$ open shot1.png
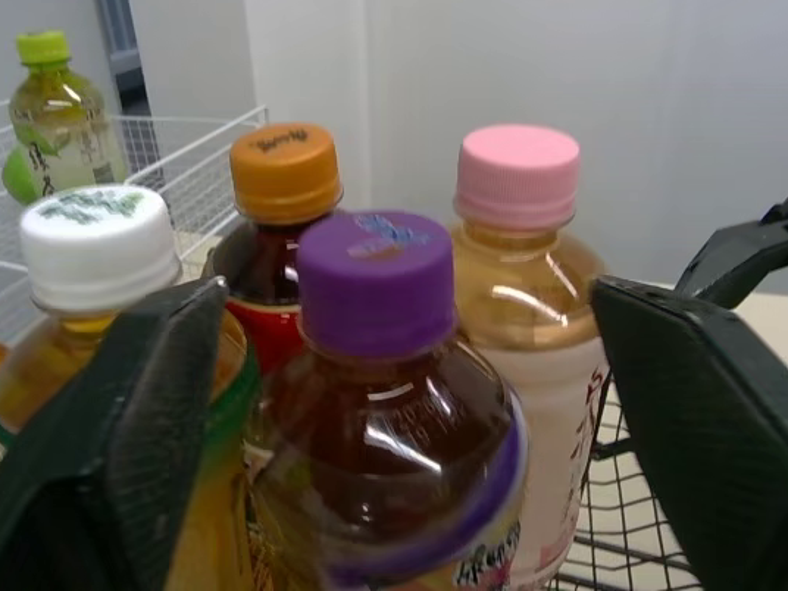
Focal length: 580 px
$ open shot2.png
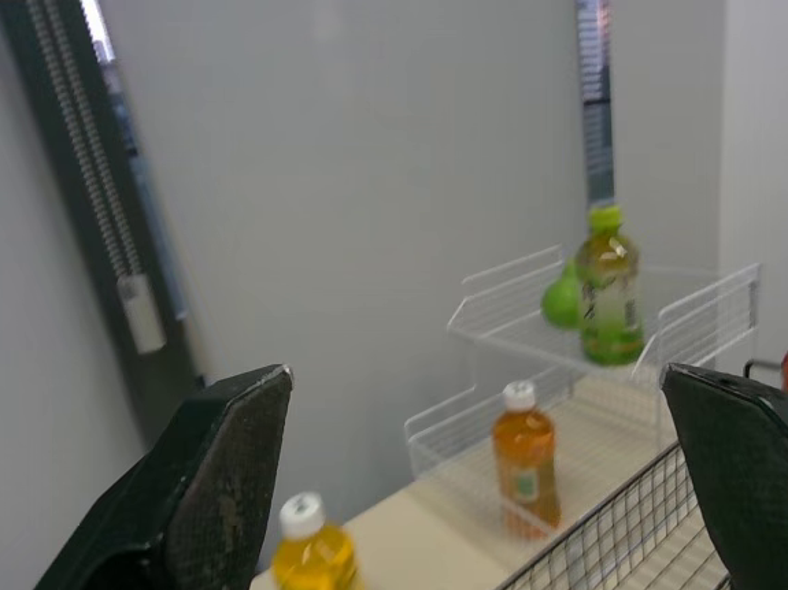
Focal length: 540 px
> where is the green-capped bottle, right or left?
right
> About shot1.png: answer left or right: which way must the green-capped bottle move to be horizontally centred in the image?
right
